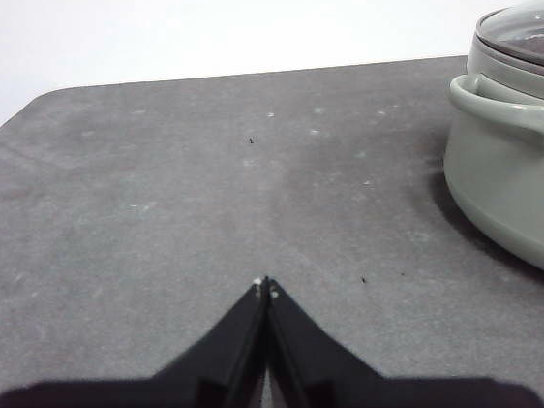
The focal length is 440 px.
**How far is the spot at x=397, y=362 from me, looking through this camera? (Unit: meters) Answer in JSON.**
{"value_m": 0.248}

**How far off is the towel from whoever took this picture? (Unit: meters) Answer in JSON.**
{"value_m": null}

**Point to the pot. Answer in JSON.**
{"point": [515, 187]}

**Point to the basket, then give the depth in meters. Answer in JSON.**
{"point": null, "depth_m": null}

